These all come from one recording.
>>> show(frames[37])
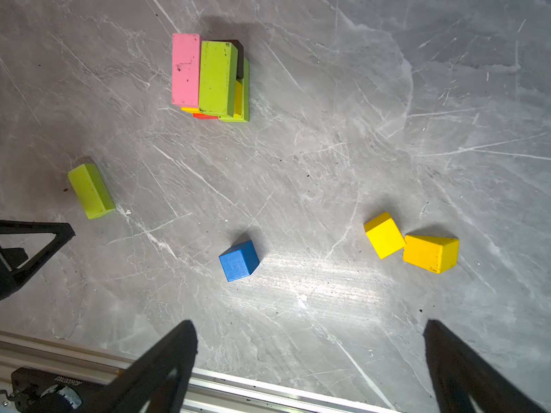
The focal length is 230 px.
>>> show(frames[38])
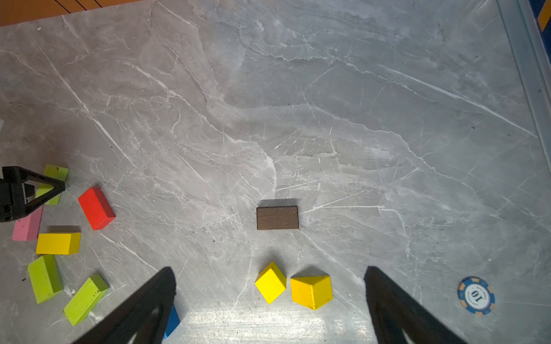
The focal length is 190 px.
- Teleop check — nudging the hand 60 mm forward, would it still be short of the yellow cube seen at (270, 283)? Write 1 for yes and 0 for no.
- 1
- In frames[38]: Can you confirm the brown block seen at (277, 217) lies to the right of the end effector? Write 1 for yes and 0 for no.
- 1
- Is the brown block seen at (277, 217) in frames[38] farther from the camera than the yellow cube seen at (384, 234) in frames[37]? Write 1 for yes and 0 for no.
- 1
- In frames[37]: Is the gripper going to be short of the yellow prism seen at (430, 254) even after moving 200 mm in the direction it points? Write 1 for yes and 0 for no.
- 0
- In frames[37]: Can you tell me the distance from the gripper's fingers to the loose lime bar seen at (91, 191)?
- 342 mm
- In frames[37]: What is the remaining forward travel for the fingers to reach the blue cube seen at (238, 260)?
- 140 mm
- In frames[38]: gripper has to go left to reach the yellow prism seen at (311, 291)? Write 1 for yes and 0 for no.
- 0
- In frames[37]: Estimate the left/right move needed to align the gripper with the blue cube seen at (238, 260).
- 76 mm to the left
